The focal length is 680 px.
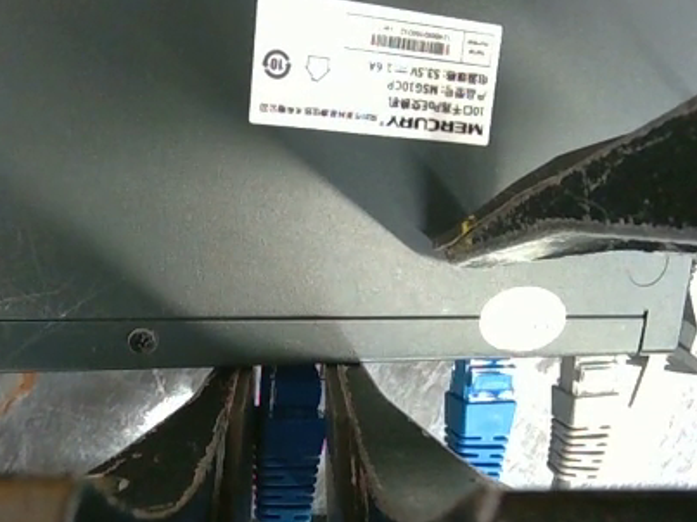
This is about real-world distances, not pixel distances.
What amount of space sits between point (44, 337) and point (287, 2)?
6.8 cm

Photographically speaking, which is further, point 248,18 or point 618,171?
point 248,18

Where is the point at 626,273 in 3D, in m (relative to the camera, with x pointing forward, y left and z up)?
(0.144, -0.057, -0.003)

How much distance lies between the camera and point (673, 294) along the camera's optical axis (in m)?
0.149

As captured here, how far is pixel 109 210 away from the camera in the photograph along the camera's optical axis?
106mm

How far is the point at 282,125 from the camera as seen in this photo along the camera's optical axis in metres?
0.114

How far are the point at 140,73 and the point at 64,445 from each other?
0.278 ft

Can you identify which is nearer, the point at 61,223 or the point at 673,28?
the point at 61,223

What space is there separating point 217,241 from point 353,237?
25 millimetres

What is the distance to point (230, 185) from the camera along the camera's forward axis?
0.112 meters

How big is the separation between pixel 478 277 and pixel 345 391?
4.0cm

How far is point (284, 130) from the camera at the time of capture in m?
0.114

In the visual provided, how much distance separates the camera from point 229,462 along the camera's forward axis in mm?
81

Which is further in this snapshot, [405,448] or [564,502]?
[405,448]

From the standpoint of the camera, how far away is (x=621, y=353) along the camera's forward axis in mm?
147

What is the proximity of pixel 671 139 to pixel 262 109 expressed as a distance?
65mm

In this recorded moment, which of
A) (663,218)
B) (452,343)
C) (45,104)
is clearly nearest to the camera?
(663,218)

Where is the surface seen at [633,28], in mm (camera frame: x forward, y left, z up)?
(134, -55, 45)

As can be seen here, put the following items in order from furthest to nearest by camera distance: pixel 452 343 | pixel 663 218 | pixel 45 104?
pixel 452 343, pixel 45 104, pixel 663 218

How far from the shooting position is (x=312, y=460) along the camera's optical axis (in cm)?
12.8

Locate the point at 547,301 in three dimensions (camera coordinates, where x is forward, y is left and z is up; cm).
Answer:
(13.8, -3.9, -0.8)

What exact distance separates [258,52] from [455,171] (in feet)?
0.138

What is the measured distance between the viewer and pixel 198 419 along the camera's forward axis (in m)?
0.093
